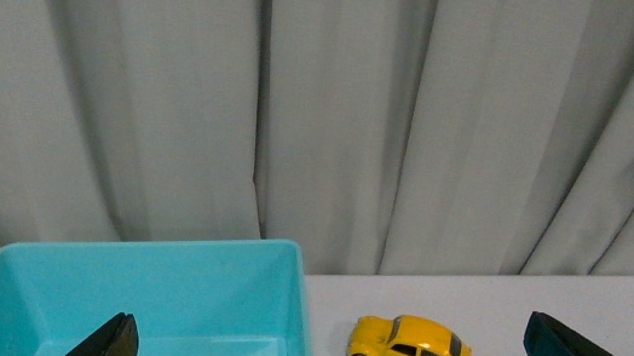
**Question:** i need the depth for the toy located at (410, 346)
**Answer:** 39.4 centimetres.

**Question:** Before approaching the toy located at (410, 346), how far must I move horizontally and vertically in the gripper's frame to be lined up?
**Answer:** 9.8 centimetres to the right, then 22.1 centimetres down.

